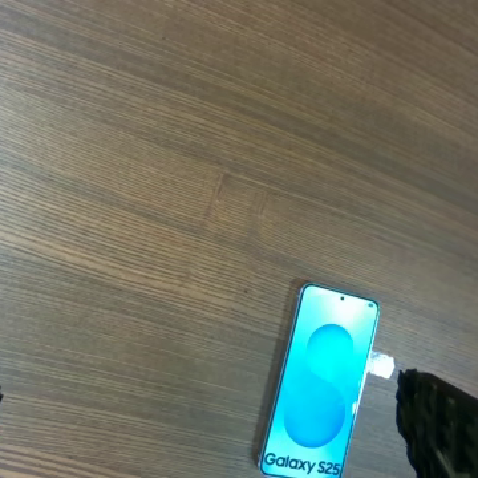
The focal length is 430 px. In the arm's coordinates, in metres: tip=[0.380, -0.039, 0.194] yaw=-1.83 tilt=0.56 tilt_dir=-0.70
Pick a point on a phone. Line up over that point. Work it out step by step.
Phone: at (335, 319)
Spot straight below the gripper: (125, 302)
Error right in the picture ~ 0.159 m
Error up in the picture ~ -0.016 m
Picture right, in the arm's axes = (cos(yaw), sin(yaw)) = (cos(-1.83), sin(-1.83)) = (-0.256, -0.967)
Picture up, in the arm's axes = (-sin(yaw), cos(yaw)) = (0.967, -0.256)
Move = error right * picture right + error up * picture up = 0.159 * (-0.256, -0.967) + (-0.016) * (0.967, -0.256) = (-0.056, -0.150) m
Goal = tip + move = (0.380, -0.039) + (-0.056, -0.150) = (0.324, -0.189) m
Distance to move = sqrt((-0.056)**2 + (-0.150)**2) = 0.160 m
Lined up already (within 0.02 m)? 0.160 >= 0.02, so no
